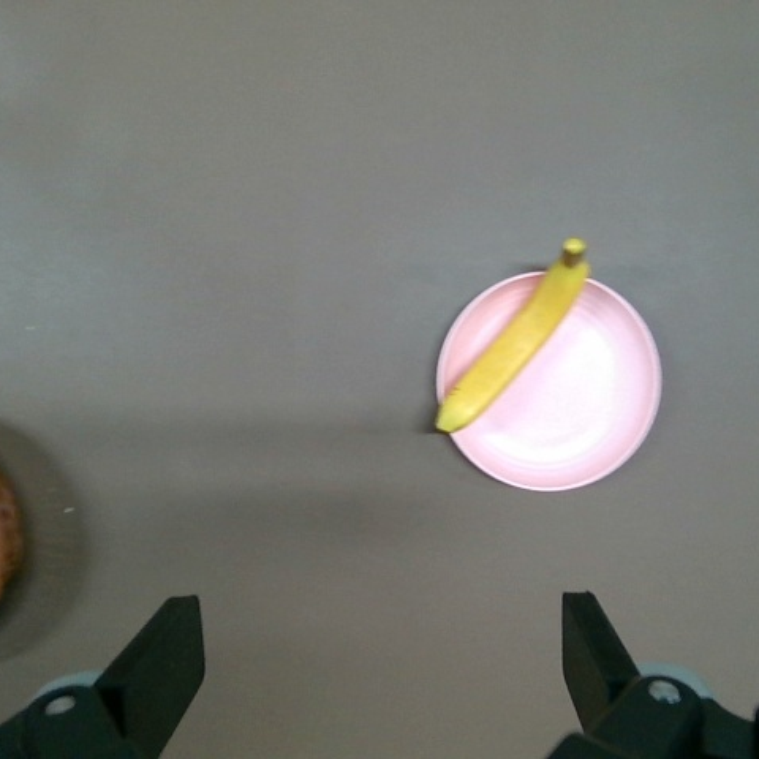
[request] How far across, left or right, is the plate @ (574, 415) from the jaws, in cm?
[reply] Right by 15.5 cm
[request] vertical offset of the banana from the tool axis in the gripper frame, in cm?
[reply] Up by 6.0 cm
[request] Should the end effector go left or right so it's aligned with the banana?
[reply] Right
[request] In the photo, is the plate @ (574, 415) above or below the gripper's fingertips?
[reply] Above
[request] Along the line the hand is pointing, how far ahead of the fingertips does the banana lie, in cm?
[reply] 36.7 cm
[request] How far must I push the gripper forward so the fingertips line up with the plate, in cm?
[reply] 40.2 cm
